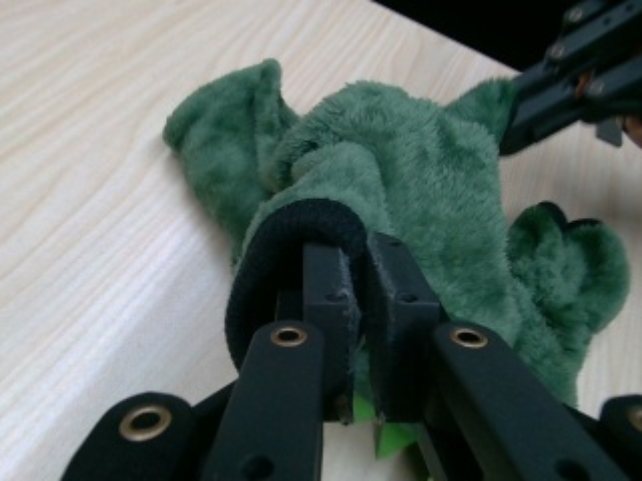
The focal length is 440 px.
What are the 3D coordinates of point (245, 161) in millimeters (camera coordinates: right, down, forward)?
(-36, -38, 210)

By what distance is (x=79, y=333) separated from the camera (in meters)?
0.183

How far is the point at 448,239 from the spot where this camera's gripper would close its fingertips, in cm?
3.4

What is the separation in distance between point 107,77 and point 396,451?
27.0 centimetres

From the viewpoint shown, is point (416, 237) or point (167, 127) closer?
point (416, 237)

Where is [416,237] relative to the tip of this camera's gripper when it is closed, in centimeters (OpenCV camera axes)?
(2.0, -0.8, 1.5)

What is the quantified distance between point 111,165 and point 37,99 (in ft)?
0.220

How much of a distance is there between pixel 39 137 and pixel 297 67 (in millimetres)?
176

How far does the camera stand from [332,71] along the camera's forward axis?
12.81 inches

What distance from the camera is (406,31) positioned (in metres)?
0.381

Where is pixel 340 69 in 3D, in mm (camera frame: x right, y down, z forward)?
(14, -129, 329)

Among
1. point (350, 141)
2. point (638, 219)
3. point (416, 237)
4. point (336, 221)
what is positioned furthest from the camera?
point (638, 219)

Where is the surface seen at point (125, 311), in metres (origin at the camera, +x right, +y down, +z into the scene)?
(-0.088, 0.032, 0.193)

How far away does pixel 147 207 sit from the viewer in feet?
0.739

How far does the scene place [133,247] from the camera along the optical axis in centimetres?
21.1

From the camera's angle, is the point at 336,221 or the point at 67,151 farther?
the point at 67,151

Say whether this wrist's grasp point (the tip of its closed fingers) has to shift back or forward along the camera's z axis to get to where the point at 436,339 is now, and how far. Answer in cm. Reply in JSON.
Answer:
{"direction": "back", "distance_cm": 4.4}

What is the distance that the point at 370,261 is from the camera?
0.094 metres

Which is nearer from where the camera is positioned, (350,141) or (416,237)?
(416,237)

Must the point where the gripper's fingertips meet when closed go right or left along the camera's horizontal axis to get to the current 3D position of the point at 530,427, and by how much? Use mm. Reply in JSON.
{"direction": "right", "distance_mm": 17}

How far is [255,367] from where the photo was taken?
0.203 feet

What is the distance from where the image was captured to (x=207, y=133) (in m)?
0.220

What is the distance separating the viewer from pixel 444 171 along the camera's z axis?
0.133 metres

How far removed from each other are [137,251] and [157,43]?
0.170 metres

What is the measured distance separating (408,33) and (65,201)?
30.7 centimetres

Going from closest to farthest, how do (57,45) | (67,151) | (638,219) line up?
(67,151) → (57,45) → (638,219)
